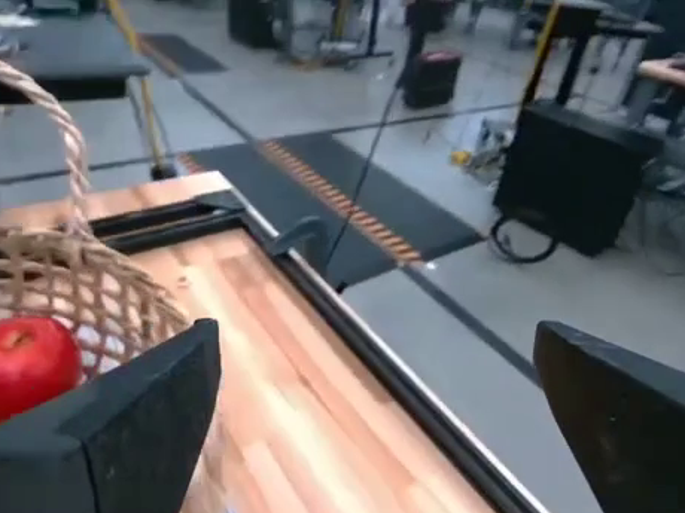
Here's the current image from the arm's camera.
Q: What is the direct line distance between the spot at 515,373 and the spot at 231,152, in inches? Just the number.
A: 79.6
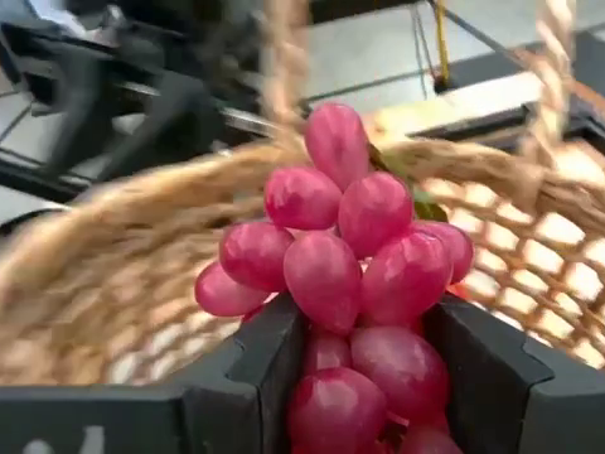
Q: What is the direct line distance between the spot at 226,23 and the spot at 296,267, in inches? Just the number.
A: 8.2
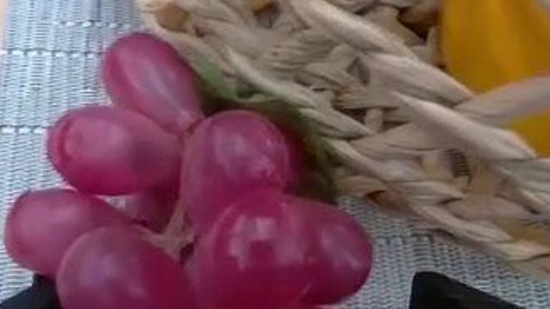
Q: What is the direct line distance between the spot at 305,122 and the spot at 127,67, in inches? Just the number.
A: 1.5
